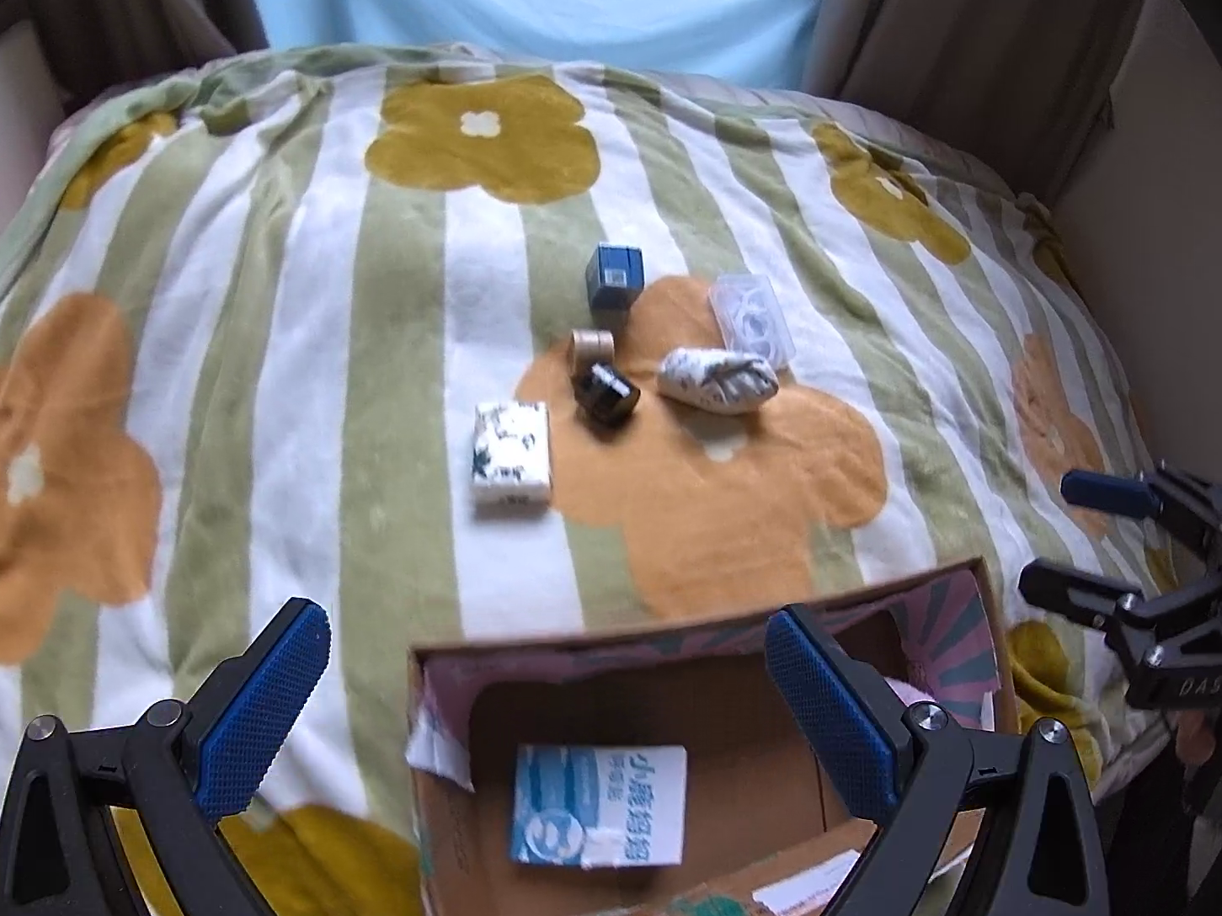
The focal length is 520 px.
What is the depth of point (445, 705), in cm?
20.4
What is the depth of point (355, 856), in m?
0.212
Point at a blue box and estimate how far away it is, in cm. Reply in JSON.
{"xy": [616, 276], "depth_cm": 36.5}
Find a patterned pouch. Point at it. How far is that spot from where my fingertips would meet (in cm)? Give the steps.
Where the fingertips would meet: pixel (549, 593), depth ≈ 13.1 cm
Patterned pouch: pixel (717, 379), depth ≈ 33.5 cm
Ahead = object depth − fingertip depth = 33.5 − 13.1 = 20.4 cm
Right of the fingertips ≈ 11.2 cm
Down from the fingertips ≈ -8.8 cm
Straight-line distance = √(ahead² + right² + down²) = √(20.4² + 11.2² + (-8.8)²) = 24.9 cm
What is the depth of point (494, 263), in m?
0.394
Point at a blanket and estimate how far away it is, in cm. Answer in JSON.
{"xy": [253, 363], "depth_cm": 33.1}
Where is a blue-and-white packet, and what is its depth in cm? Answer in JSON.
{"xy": [600, 806], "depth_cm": 21.5}
